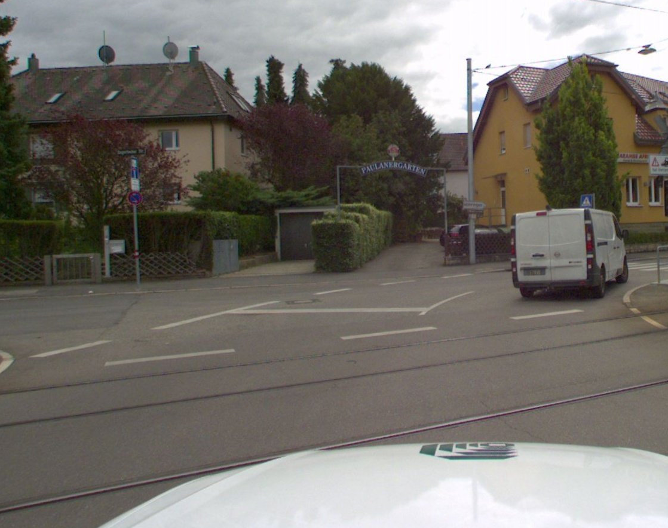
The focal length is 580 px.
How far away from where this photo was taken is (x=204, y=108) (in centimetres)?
3281

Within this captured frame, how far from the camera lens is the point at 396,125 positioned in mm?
37369

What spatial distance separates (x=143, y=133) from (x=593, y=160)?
20.1 m

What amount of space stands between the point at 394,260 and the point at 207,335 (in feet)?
58.7

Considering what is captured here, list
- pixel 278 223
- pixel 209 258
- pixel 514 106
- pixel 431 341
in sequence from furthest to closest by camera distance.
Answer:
pixel 514 106 > pixel 278 223 > pixel 209 258 > pixel 431 341

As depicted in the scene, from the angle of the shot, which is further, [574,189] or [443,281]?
[574,189]

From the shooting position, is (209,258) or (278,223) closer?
(209,258)

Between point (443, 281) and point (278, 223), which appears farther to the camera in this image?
point (278, 223)

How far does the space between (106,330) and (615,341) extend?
857 cm

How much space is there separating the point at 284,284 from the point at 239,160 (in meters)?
16.7

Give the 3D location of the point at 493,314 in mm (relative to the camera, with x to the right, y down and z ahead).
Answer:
(2890, 903, 10157)

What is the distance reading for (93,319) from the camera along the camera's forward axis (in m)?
12.8

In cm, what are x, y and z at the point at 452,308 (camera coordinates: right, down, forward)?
(241, 87, 1144)

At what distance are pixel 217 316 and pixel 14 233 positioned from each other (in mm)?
11256

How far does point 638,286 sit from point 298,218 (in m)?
17.9

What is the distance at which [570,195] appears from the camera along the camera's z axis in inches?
1008

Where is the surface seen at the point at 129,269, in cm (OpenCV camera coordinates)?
(-642, 9, 2112)

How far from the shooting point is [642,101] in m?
27.9

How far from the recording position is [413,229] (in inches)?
1727

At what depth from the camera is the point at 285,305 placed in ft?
44.7

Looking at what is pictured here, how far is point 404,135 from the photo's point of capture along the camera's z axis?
132 ft

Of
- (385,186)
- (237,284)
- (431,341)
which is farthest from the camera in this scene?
(385,186)

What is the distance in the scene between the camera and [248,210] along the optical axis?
26754 millimetres
